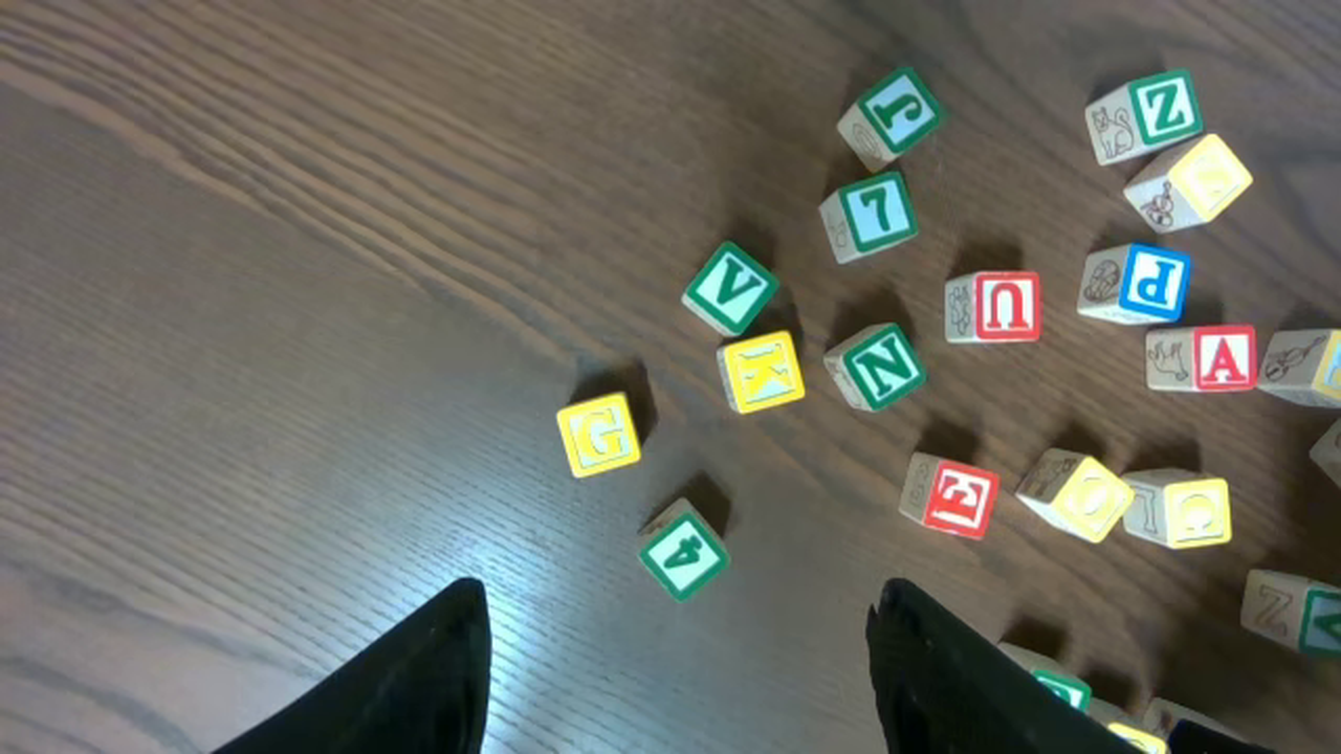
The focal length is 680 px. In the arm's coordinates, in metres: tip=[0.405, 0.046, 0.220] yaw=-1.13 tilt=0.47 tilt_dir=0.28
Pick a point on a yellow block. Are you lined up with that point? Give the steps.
Yellow block: pixel (598, 428)
Going straight down, the gripper lands at: (636, 459)
Error right in the picture ~ -0.016 m
Error up in the picture ~ 0.013 m
Picture right, in the arm's axes = (cos(yaw), sin(yaw)) = (cos(-1.13), sin(-1.13)) = (0.427, -0.904)
Picture up, in the arm's axes = (-sin(yaw), cos(yaw)) = (0.904, 0.427)
Move = error right * picture right + error up * picture up = -0.016 * (0.427, -0.904) + 0.013 * (0.904, 0.427) = (0.005, 0.020) m
Target = tip + move = (0.405, 0.046) + (0.005, 0.020) = (0.410, 0.066) m
Distance to move = sqrt(0.005**2 + 0.020**2) = 0.021 m
Lined up (within 0.02 m)? 0.021 >= 0.02, so no
